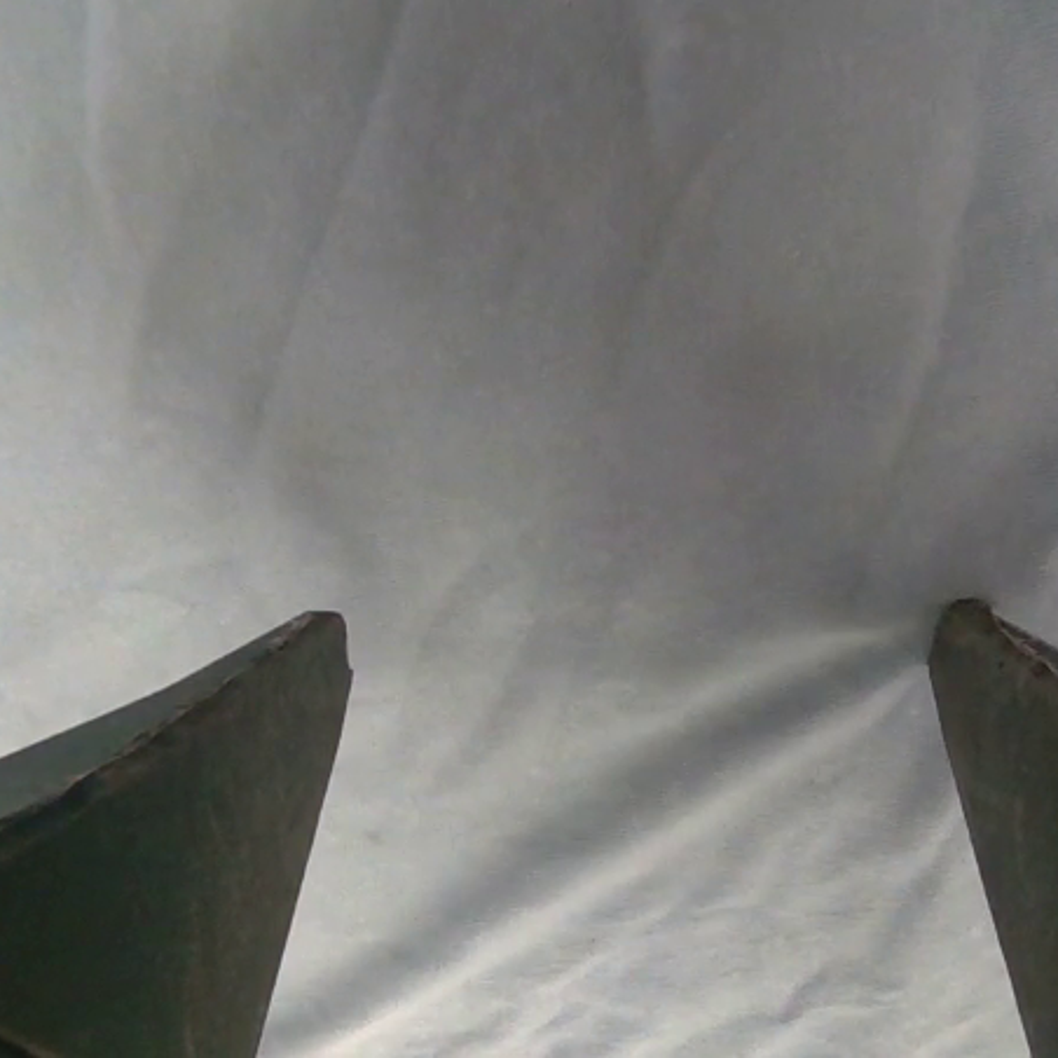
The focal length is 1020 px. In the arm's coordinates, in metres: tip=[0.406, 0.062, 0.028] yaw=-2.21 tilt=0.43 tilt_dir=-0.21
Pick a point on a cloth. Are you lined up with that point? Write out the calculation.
Cloth: pixel (616, 307)
Spot straight below the gripper: (641, 577)
Gap right in the picture: about -0.004 m
Gap up in the picture: about 0.043 m
Picture right, in the arm's axes = (cos(yaw), sin(yaw)) = (cos(-2.21), sin(-2.21)) = (-0.597, -0.803)
Picture up, in the arm's axes = (-sin(yaw), cos(yaw)) = (0.803, -0.597)
Move = gap right * picture right + gap up * picture up = -0.004 * (-0.597, -0.803) + 0.043 * (0.803, -0.597) = (0.037, -0.022) m
New position = tip + move = (0.406, 0.062) + (0.037, -0.022) = (0.443, 0.040) m
Length of the move = sqrt(0.037^2 + (-0.022)^2) = 0.043 m
Lined up (within 0.02 m)? 0.043 >= 0.02, so no
